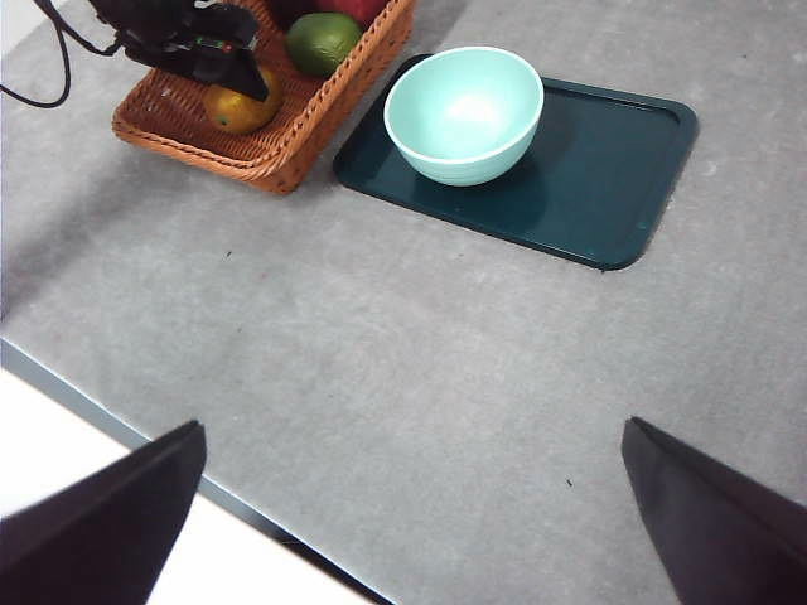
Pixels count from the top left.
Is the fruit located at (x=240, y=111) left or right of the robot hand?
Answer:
left
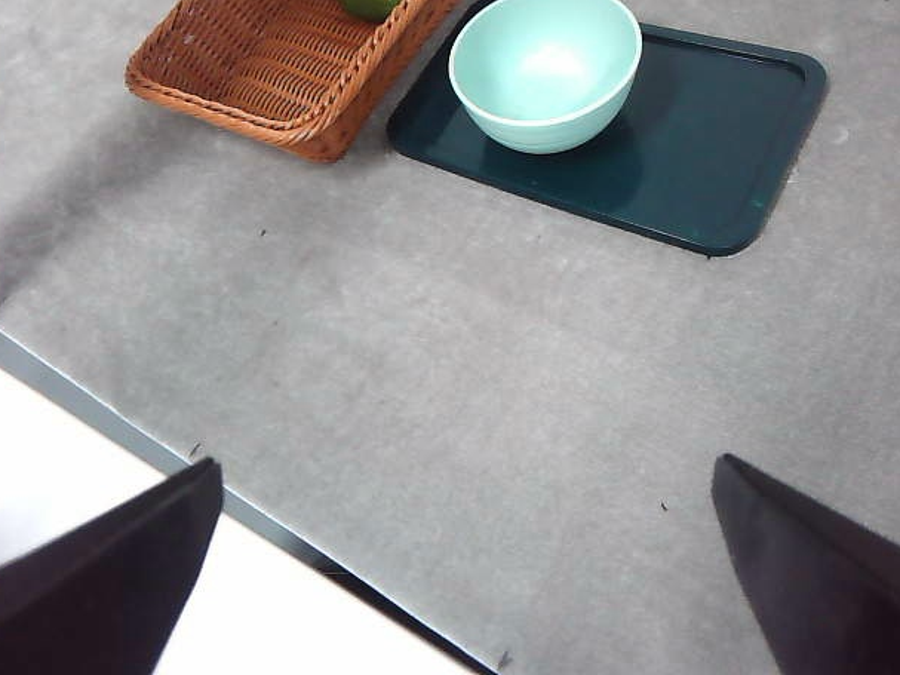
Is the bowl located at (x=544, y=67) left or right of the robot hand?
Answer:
right
